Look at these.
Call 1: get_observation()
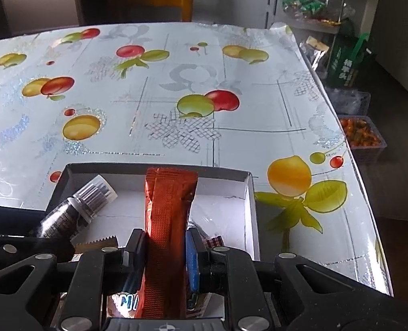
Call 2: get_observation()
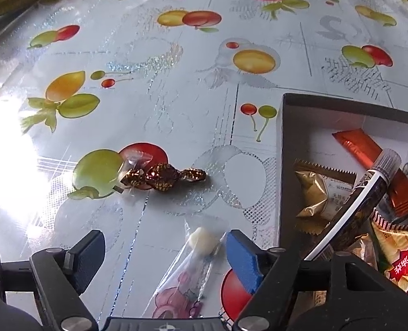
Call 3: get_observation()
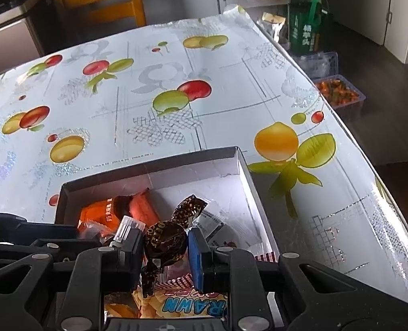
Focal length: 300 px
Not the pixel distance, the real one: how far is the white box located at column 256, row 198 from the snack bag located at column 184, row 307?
about 5.0 inches
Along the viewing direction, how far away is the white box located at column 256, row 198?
about 10.3 inches
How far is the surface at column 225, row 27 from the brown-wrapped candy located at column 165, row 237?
about 21.6 inches
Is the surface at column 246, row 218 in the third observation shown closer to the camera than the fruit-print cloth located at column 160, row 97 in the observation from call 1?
yes
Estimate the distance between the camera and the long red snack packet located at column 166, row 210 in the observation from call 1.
about 6.1 inches
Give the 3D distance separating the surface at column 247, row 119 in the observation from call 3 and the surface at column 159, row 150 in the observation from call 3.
about 4.8 inches
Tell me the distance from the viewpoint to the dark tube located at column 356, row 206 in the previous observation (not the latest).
about 7.5 inches
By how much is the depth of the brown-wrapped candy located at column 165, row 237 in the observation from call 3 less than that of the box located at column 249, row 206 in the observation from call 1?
5.4 inches
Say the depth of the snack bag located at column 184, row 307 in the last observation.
about 6.4 inches
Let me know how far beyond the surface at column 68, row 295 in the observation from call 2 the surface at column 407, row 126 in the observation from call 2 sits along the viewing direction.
about 8.1 inches
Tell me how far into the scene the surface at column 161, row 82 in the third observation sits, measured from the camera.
about 18.5 inches
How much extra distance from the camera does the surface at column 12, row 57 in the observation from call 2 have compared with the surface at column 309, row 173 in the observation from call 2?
about 7.1 inches
